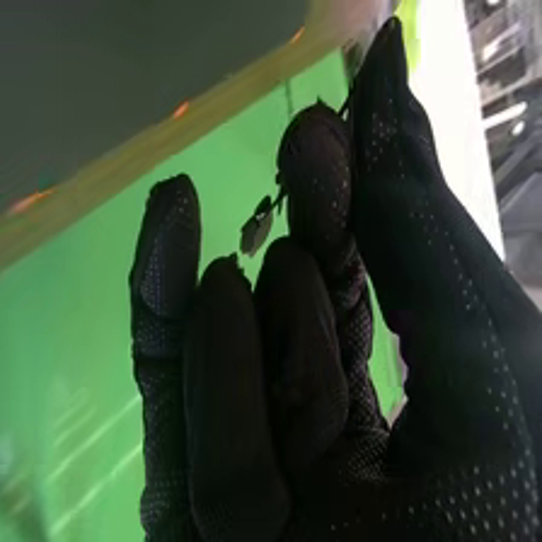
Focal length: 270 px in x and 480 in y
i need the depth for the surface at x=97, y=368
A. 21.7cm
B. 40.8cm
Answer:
B
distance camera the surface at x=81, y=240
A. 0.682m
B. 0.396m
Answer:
B
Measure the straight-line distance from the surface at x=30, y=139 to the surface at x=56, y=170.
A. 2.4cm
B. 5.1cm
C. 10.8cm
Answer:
B
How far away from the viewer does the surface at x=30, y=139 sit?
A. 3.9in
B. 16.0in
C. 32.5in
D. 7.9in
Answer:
D
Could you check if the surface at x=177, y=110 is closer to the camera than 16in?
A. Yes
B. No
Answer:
A
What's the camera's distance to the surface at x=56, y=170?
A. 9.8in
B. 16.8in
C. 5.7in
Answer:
A
